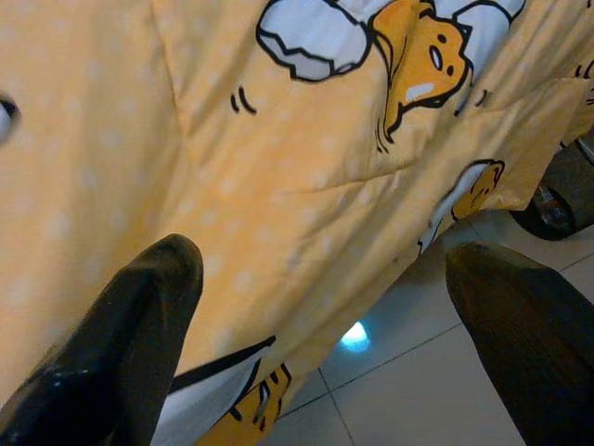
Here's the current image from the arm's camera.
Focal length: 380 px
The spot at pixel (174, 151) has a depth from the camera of 244 millimeters.
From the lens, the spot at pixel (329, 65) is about 314 millimeters away.
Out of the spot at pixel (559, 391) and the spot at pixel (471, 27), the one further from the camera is the spot at pixel (471, 27).
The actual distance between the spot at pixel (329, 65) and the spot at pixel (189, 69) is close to 117 millimeters.
